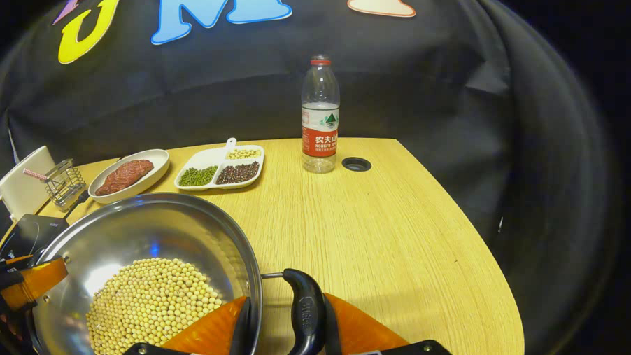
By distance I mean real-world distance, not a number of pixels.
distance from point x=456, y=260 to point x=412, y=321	11cm
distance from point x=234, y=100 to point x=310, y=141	26cm
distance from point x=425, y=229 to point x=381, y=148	27cm
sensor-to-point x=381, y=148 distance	50cm
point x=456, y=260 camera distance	22cm
